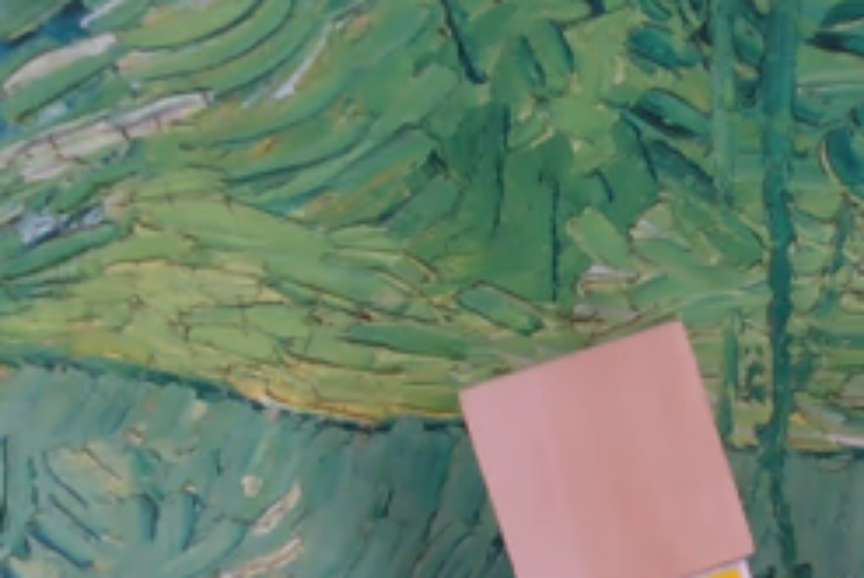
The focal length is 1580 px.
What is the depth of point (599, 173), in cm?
44.8
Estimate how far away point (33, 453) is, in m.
0.45
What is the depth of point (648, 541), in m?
0.39
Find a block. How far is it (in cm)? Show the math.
Location: (606, 464)
Edges: (494, 511), (717, 438)
Size in the image = √((717 − 494)² + (511 − 438)²) = 235 px
Actual size ≈ 5.8 cm
Distance = focal length × actual size / size in the image = 1580 × 5.8 / 235 = 39.0 cm
